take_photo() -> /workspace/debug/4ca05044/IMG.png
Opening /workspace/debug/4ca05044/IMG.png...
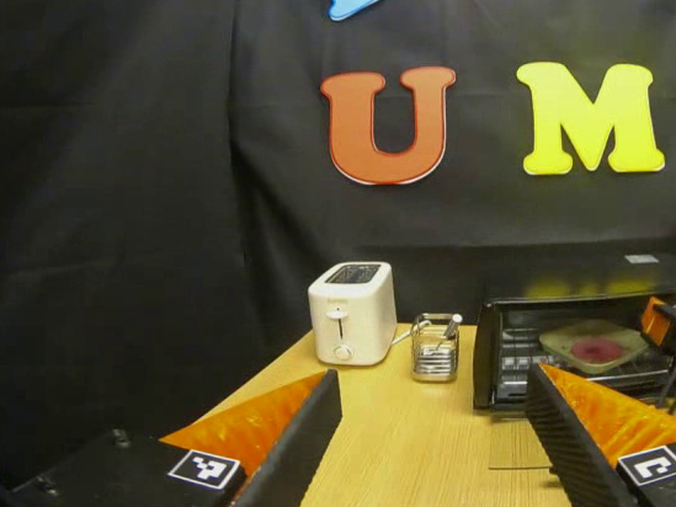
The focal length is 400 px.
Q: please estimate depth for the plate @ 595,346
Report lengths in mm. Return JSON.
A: {"value_mm": 454}
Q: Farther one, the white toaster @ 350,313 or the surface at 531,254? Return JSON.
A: {"value": "surface at 531,254"}
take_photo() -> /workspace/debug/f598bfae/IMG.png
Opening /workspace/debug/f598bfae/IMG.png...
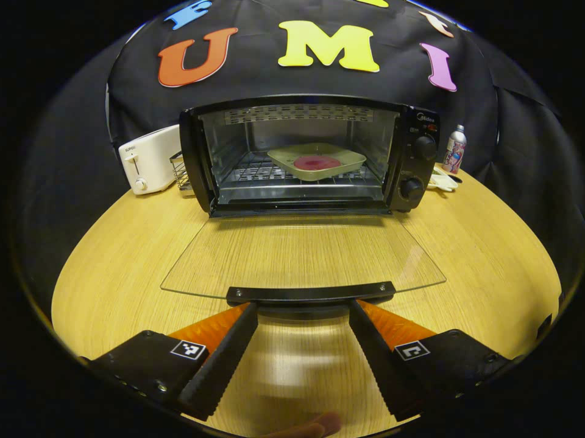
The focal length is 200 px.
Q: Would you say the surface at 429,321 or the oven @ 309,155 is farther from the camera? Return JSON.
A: {"value": "oven @ 309,155"}
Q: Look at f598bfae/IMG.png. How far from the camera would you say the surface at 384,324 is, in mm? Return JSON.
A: {"value_mm": 93}
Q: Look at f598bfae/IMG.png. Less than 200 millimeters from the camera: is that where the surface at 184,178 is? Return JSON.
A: {"value": false}
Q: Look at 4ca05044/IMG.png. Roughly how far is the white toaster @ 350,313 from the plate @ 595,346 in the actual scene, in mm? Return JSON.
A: {"value_mm": 366}
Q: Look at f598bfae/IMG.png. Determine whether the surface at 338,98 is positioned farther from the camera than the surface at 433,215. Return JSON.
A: {"value": false}
